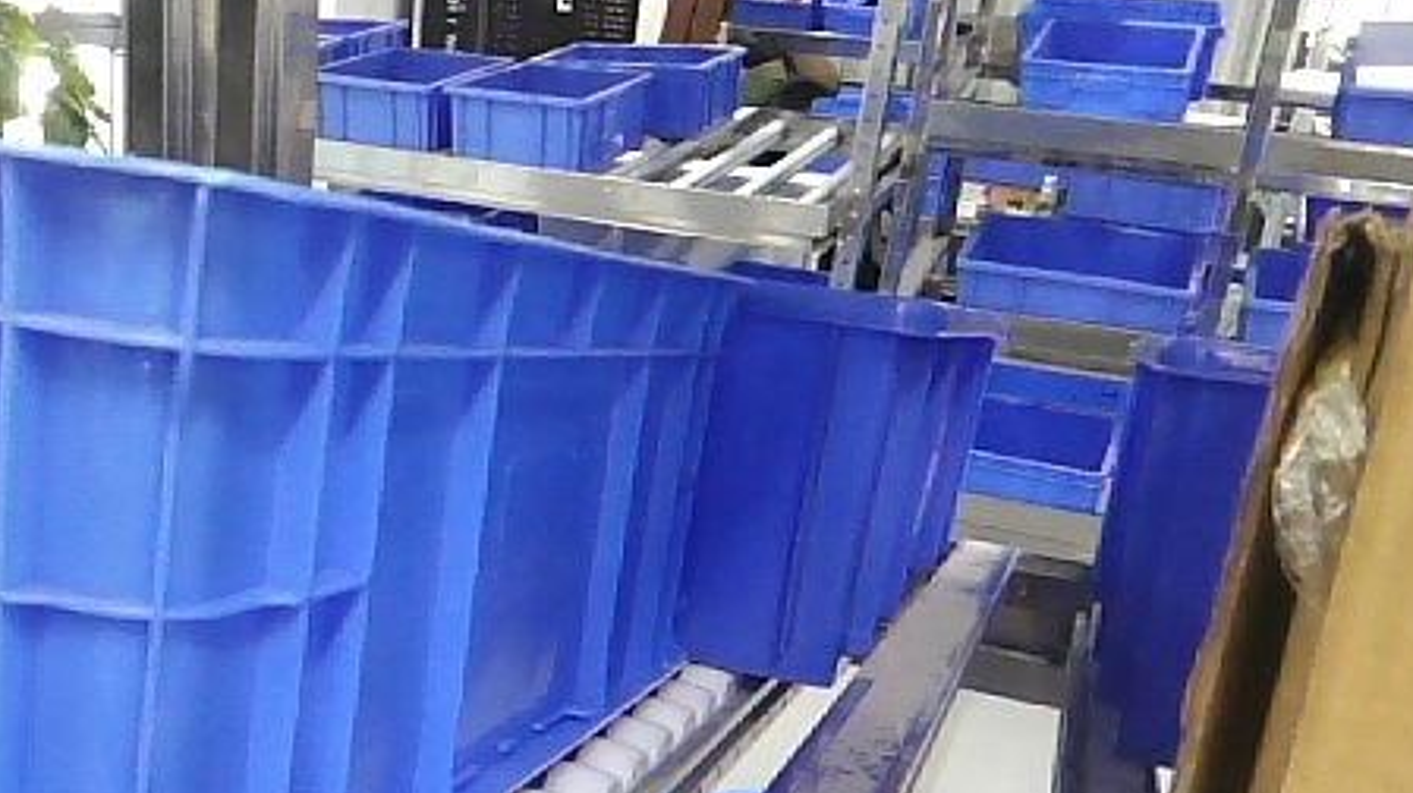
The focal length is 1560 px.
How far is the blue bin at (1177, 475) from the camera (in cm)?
64.0
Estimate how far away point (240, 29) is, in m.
0.968
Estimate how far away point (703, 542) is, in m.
0.675
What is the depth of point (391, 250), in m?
0.330
